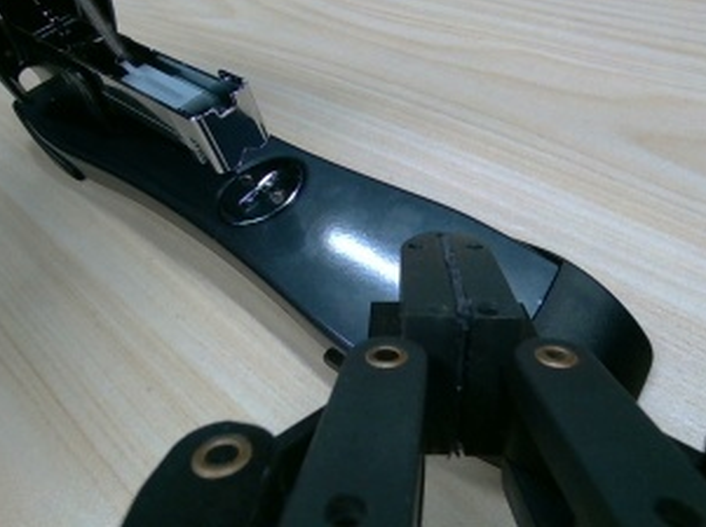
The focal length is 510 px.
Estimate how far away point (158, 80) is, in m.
0.14
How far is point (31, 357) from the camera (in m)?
0.14
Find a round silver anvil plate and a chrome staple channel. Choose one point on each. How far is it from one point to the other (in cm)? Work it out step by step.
Round silver anvil plate: pixel (261, 188), depth ~ 14.5 cm
Chrome staple channel: pixel (186, 106), depth ~ 12.9 cm
Difference across the image ~ 2.4 cm
Depth difference = 14.5 - 12.9 = 1.6 cm
Straight-line distance = sqrt(difference across the image**2 + depth difference**2) = sqrt(2.4**2 + 1.6**2) = 2.9 cm
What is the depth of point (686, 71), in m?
0.18
